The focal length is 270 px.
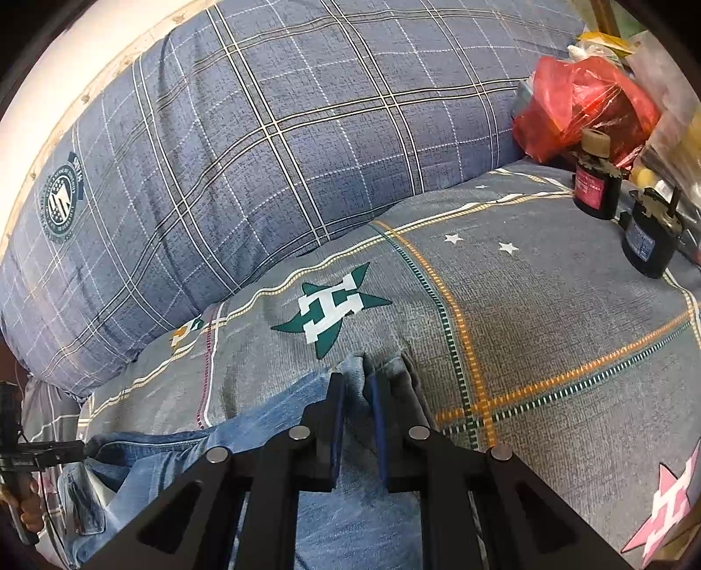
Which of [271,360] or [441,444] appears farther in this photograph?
[271,360]

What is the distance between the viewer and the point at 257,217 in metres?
0.315

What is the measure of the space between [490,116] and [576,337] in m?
0.356

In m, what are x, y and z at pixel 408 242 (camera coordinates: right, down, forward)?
(0.052, -0.064, 0.254)

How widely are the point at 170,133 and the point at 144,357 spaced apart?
1.135 feet

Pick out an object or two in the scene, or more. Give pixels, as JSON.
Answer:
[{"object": "red plastic bag", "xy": [582, 100]}]

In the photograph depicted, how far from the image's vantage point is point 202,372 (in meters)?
0.245

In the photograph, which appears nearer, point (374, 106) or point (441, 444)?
point (441, 444)

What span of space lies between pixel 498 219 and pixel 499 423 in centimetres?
19.4

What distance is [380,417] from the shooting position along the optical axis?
9.0 centimetres

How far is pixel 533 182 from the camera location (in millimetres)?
253

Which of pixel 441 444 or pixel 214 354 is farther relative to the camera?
pixel 214 354

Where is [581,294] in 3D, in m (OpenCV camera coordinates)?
(0.173, -0.010, 0.152)

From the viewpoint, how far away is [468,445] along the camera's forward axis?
0.127 meters

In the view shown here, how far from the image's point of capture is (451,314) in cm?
18.3

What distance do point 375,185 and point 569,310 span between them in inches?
10.74

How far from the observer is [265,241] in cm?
33.7

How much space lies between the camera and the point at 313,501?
12.5 centimetres
